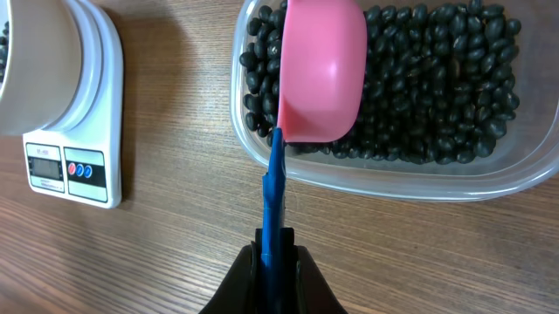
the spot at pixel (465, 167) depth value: 154 millimetres
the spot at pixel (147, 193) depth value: 294 millimetres
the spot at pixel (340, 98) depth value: 122 millimetres
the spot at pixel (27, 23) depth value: 209 millimetres
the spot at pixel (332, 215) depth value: 218 millimetres
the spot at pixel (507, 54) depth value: 145 millimetres
